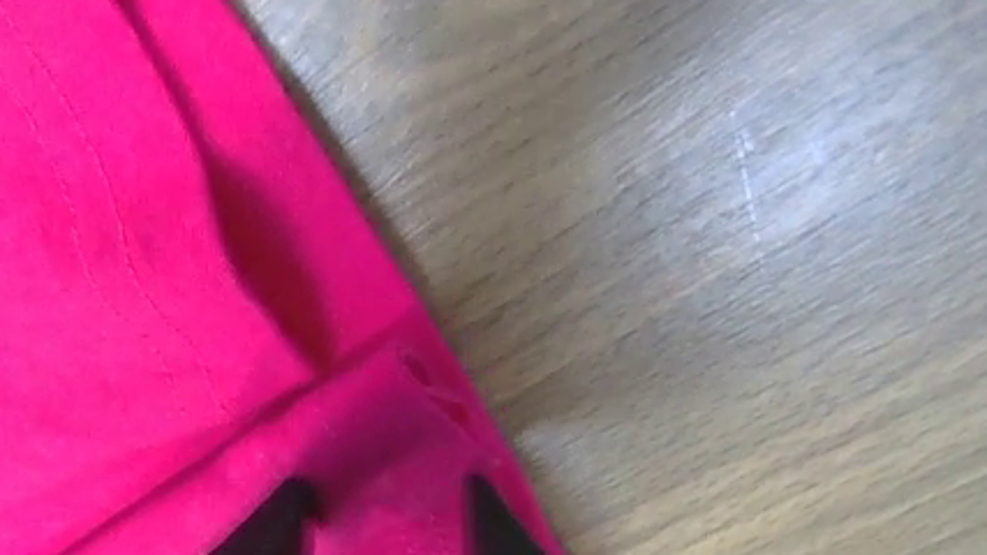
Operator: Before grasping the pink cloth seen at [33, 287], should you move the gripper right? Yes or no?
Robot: No.
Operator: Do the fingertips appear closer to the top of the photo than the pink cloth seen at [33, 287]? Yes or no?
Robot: No.
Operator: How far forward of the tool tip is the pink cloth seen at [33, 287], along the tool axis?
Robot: 0.029 meters.
